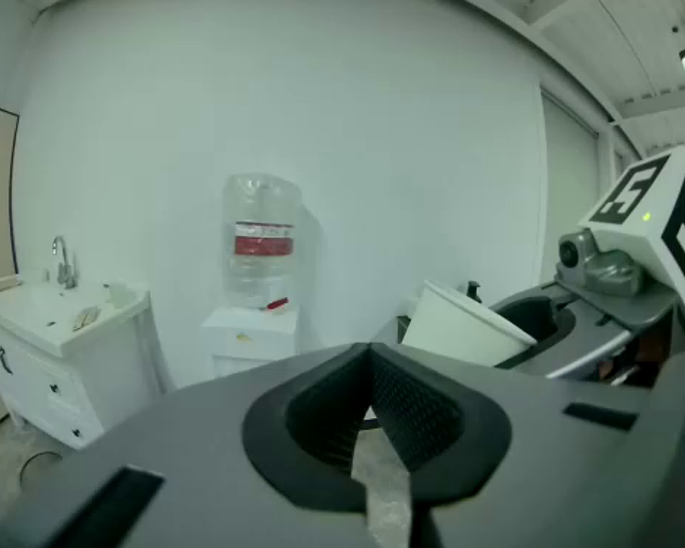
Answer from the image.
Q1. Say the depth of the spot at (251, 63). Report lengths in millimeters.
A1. Approximately 660 mm.

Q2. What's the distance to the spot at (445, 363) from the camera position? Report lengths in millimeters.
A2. It's roughly 88 mm from the lens.

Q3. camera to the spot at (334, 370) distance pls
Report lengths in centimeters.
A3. The camera is 8.8 cm from the spot at (334, 370).

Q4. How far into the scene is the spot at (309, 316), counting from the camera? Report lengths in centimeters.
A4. Its depth is about 94.1 cm.

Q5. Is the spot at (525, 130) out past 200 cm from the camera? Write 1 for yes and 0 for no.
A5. 0

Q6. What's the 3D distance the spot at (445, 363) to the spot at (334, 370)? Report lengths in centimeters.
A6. I get 4.8 cm.

